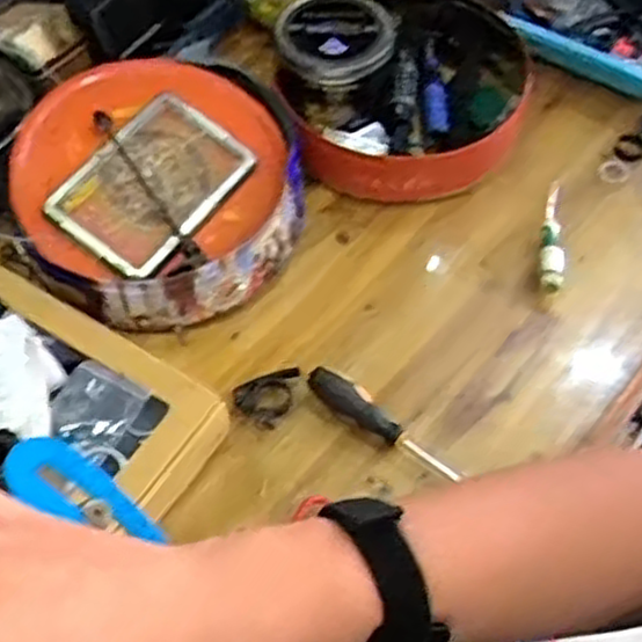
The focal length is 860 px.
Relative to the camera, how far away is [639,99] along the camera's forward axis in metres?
1.099

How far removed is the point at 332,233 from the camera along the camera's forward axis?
95.2 cm

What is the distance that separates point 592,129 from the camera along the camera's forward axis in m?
1.068

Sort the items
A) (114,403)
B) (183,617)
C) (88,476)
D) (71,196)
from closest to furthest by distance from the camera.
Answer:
(183,617) → (88,476) → (114,403) → (71,196)

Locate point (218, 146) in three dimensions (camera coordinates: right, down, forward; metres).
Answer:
(-0.105, -0.176, 0.893)

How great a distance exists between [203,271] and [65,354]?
0.147 meters

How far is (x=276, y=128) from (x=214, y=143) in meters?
0.072

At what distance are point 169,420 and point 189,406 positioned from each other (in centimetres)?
2.3

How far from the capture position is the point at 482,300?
903 mm

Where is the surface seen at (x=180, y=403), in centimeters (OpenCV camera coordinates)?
(-12.7, 7.5, 76.4)

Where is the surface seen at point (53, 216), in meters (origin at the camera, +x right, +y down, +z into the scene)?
(-0.254, -0.099, 0.821)

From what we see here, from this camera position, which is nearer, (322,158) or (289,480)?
(289,480)

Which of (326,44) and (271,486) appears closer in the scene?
(271,486)

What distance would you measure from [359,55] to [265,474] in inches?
18.55

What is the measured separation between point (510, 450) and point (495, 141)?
358mm

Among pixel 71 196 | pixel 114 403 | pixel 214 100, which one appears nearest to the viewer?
pixel 114 403

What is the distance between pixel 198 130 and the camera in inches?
35.19

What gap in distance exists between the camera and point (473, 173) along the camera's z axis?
980 millimetres

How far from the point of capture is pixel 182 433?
2.533 ft

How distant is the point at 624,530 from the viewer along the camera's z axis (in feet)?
1.167

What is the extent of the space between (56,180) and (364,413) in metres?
0.387

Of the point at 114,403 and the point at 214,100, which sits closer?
the point at 114,403

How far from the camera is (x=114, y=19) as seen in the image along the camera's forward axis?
107.8 centimetres
